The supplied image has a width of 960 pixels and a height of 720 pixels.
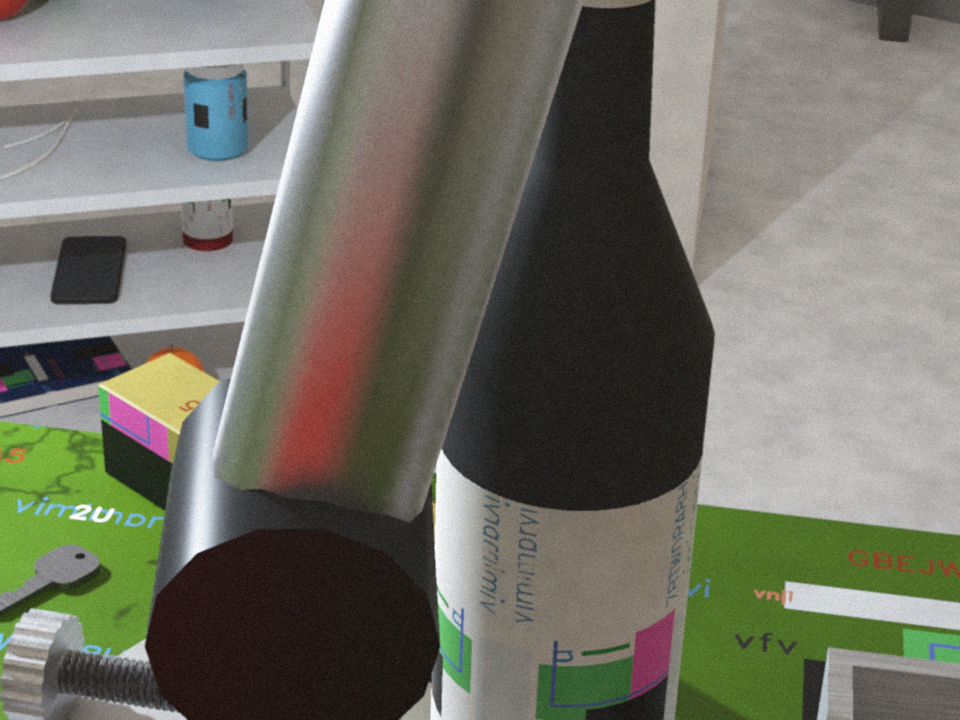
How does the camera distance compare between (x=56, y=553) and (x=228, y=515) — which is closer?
(x=228, y=515)

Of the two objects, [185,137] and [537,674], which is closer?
[537,674]

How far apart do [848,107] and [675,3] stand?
777 mm

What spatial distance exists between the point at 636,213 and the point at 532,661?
13.5 cm

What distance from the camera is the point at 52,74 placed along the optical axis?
5.962 feet

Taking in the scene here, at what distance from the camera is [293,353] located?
387mm

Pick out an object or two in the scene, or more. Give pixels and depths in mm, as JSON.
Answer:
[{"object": "bolt", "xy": [67, 671], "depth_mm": 654}]

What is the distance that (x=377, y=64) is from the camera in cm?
35.6

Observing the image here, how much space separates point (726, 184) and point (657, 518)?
2.16m

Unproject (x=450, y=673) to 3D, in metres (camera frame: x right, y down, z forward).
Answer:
(-0.009, 0.093, 0.576)

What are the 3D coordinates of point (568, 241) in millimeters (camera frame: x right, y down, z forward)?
(23, -31, 502)

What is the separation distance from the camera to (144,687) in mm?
650

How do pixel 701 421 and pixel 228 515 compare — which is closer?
pixel 228 515

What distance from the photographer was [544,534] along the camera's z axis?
529mm

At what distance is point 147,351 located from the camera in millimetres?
2191

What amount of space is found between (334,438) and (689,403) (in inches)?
6.20

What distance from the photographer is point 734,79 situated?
2991 mm

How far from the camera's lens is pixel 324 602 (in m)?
0.40
